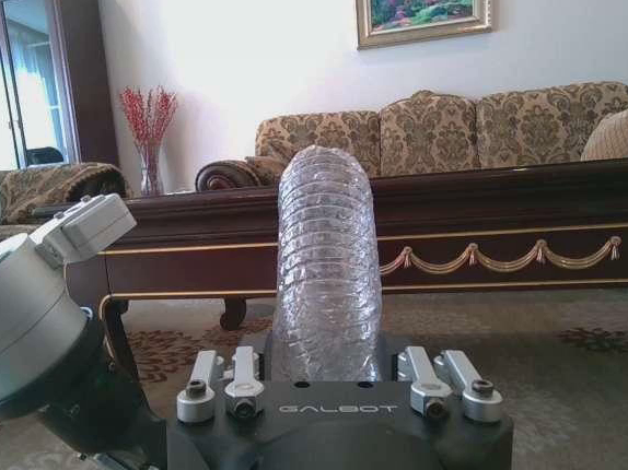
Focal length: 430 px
I'd like the distance from the camera to the spot at pixel (594, 345). Tell me briefly.

Somewhere near 1.20 m.

what is distance of the spot at pixel (448, 105) to the camera
Tell me briefly.

Close to 2.40 m.

Estimate the real-world distance between the spot at pixel (15, 24) and the spot at pixel (373, 37). Answer in a sentence.

I get 2.27 m.

Work out how far the spot at pixel (15, 24) is from the camera's viewpoint. Tell me briefly.

About 2.69 m.

What's the camera depth reading for the spot at pixel (241, 277)? Answer in a sentence.

The depth is 0.82 m.

please estimate depth for the spot at pixel (468, 284)
Tell me briefly.

0.74 m.

how far is the spot at pixel (241, 277) from the spot at pixel (448, 105) in real life
Tell me briefly.

Estimated: 1.98 m.

Along the viewing direction, how far away is the spot at pixel (134, 98)? Answer in a sentence.

It's about 2.75 m away.

